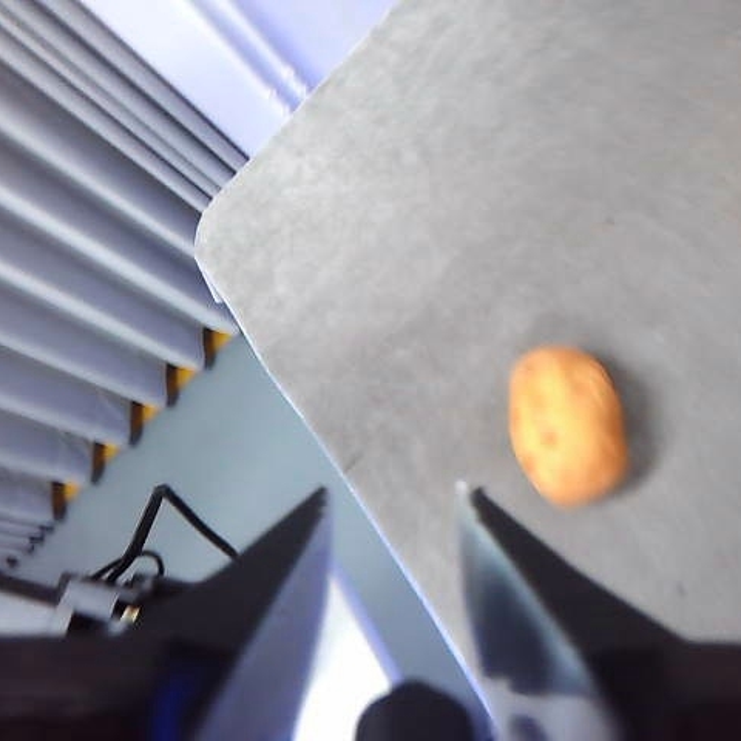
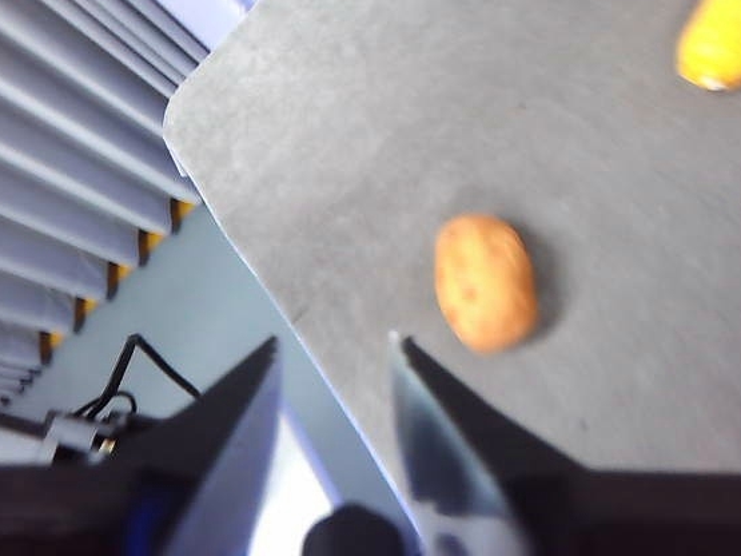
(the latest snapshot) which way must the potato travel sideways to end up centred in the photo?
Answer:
Left
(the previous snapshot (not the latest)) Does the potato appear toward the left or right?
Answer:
Right
